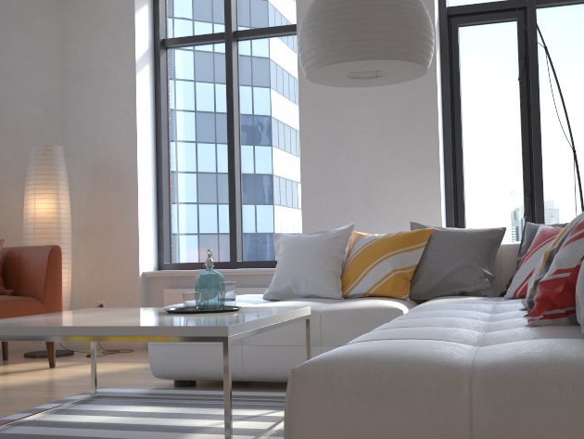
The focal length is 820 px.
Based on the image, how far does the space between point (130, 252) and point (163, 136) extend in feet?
3.37

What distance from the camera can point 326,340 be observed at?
402cm

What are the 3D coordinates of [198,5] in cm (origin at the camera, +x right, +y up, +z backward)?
(-77, 177, -677)

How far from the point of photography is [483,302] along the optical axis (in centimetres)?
398

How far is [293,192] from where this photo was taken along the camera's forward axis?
6489mm

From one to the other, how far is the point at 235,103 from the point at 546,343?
4.92 metres

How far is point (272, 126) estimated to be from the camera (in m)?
6.56

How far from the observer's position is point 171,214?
675 centimetres

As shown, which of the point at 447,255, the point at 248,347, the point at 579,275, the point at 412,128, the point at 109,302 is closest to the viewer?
the point at 579,275

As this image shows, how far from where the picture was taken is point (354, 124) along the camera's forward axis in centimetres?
591

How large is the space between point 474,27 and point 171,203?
274 centimetres

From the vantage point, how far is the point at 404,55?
342cm

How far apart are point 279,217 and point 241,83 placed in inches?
44.5

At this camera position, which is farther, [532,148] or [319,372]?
[532,148]

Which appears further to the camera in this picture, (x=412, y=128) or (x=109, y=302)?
(x=109, y=302)

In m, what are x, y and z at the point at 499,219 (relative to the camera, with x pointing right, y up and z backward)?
(1.51, 0.00, -6.07)

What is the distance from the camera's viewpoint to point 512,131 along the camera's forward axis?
6.07m

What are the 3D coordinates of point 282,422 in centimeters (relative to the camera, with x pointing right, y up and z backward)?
(-4, -78, -316)

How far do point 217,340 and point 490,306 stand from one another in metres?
1.46

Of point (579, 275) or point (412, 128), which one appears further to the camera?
point (412, 128)

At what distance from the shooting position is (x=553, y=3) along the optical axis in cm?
598

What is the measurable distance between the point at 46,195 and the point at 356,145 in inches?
89.4

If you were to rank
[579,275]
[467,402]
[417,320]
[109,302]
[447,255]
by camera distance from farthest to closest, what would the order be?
[109,302]
[447,255]
[417,320]
[579,275]
[467,402]
